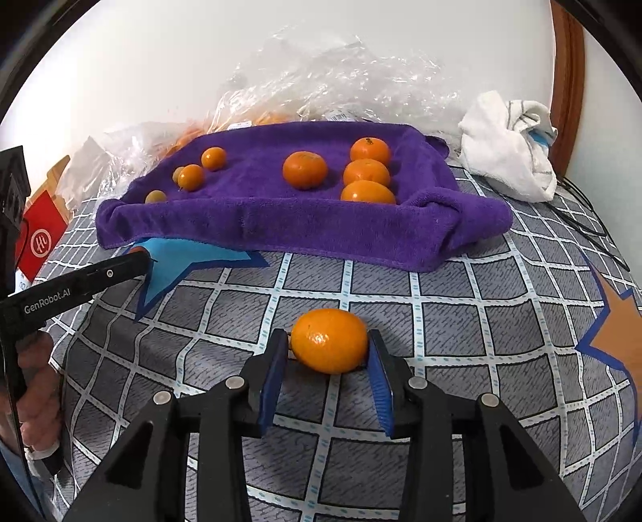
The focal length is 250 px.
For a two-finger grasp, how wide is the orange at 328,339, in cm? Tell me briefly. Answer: roughly 3.5 cm
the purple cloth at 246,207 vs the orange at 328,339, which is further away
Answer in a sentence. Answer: My answer is the purple cloth.
